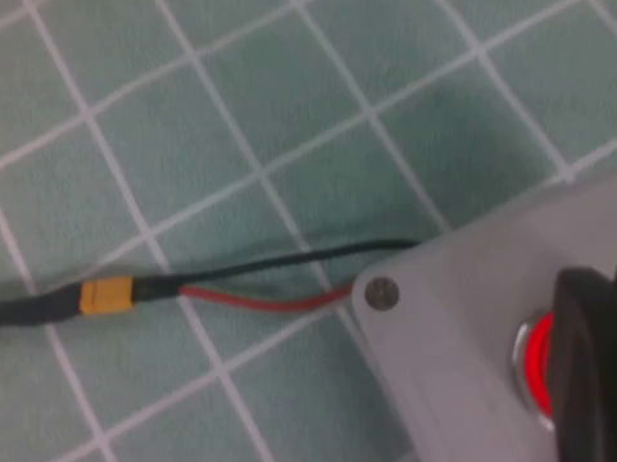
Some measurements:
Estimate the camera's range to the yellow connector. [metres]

approx. 0.230 metres

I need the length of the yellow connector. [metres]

approx. 0.015 metres

